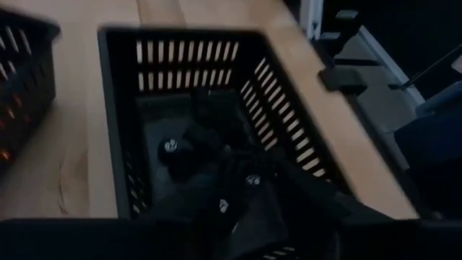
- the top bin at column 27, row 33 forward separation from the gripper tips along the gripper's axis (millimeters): 44
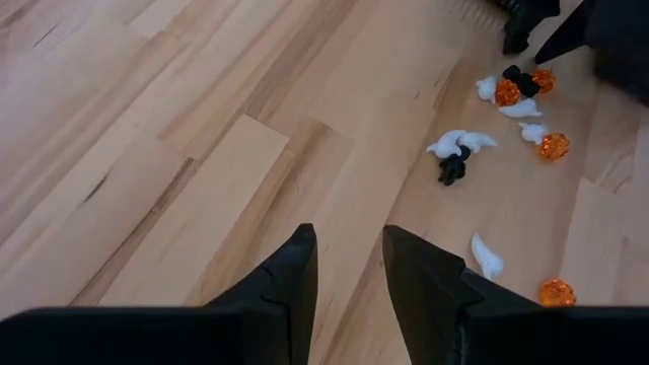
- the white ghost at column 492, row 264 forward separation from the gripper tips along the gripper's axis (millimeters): 105
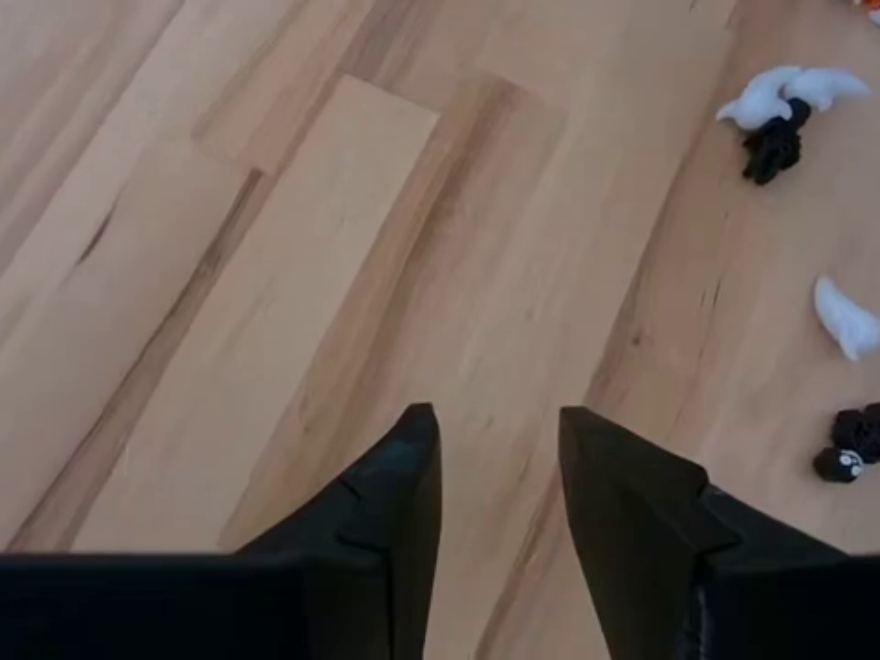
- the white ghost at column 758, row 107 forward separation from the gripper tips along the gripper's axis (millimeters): 151
